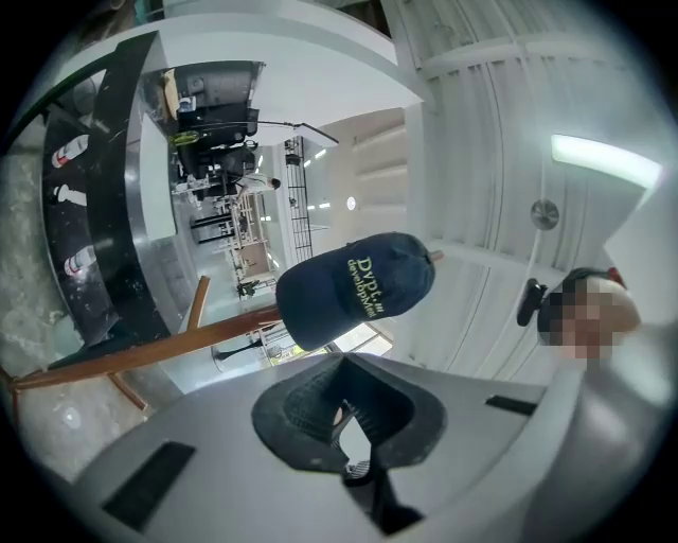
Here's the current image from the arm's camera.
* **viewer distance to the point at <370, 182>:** 5.55 metres
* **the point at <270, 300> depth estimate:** 6.53 metres
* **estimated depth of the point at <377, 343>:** 5.17 metres
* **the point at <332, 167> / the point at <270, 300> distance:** 6.14 metres
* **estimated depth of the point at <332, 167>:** 5.70 metres
